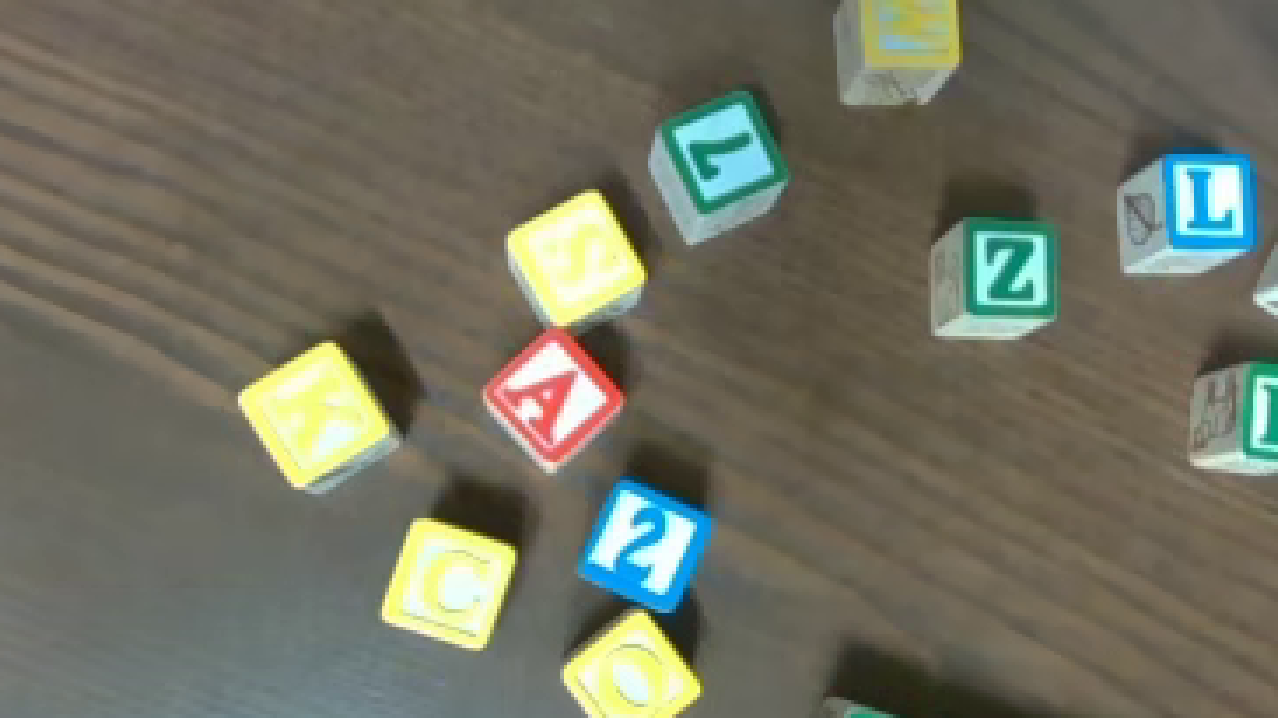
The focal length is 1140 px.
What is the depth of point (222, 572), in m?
0.330
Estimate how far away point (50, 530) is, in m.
0.323
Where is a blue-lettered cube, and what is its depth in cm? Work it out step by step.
Position in the image: (1188, 215)
Edge pixels: (1118, 215), (1255, 215)
Size in the image = 1255 − 1118 = 137 px
Physical size ≈ 4.1 cm
Distance from the camera = focal length × physical size ÷ size in the image = 1140 × 4.1 ÷ 137 = 34.1 cm
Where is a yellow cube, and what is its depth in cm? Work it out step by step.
Position in the image: (628, 677)
Edge pixels: (586, 714), (673, 649)
Size in the image = √((673 − 586)² + (714 − 649)²) = 109 px
Physical size ≈ 3.0 cm
Distance from the camera = focal length × physical size ÷ size in the image = 1140 × 3.0 ÷ 109 = 31.4 cm
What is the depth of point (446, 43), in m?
0.346
